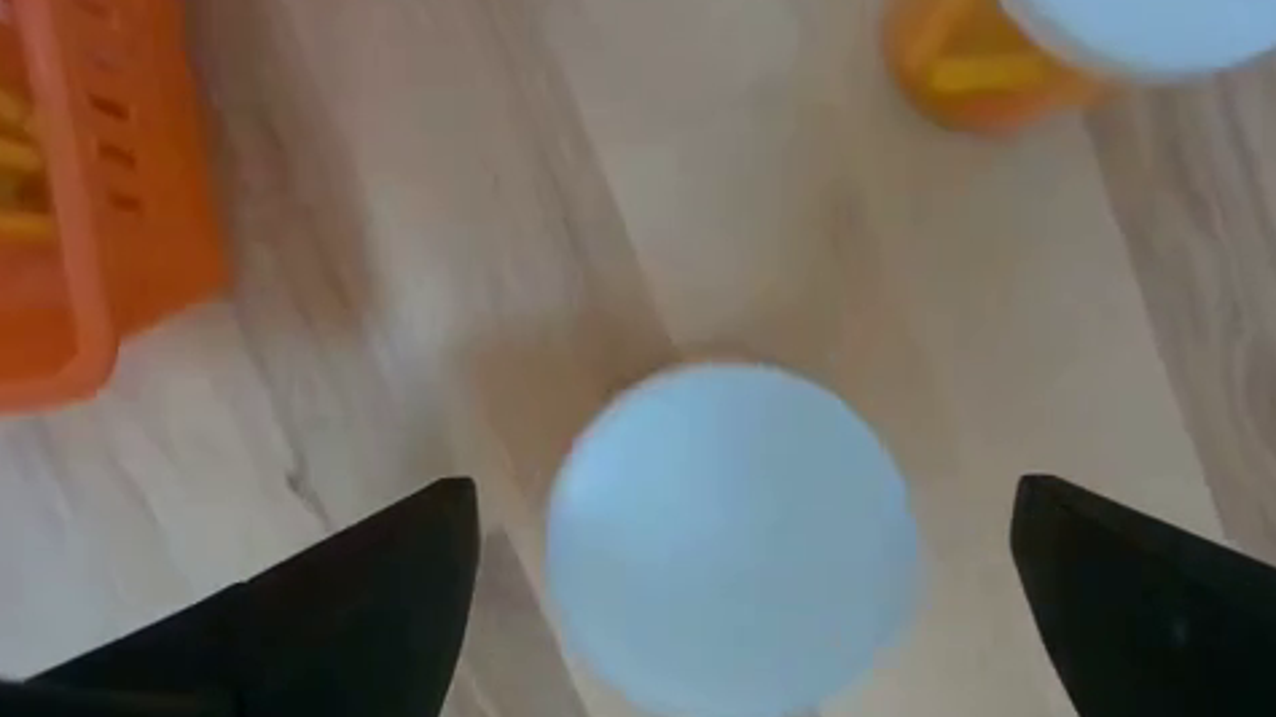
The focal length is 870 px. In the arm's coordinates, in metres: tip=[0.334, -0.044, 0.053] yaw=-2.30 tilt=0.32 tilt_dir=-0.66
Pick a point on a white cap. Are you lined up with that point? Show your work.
White cap: pixel (732, 541)
Going straight down, the gripper lands at: (756, 517)
Error right in the picture ≈ -0.004 m
Error up in the picture ≈ -0.002 m
Picture right, in the arm's axes = (cos(yaw), sin(yaw)) = (cos(-2.30), sin(-2.30)) = (-0.666, -0.746)
Picture up, in the arm's axes = (-sin(yaw), cos(yaw)) = (0.746, -0.666)
Move = error right × picture right + error up × picture up = -0.004 × (-0.666, -0.746) + (-0.002) × (0.746, -0.666) = (0.001, 0.004) m
Goal = tip + move = (0.334, -0.044) + (0.001, 0.004) = (0.335, -0.040) m
Length of the move = √(0.001² + 0.004²) = 0.004 m
Lined up (within 0.02 m)? 0.004 < 0.02, so yes
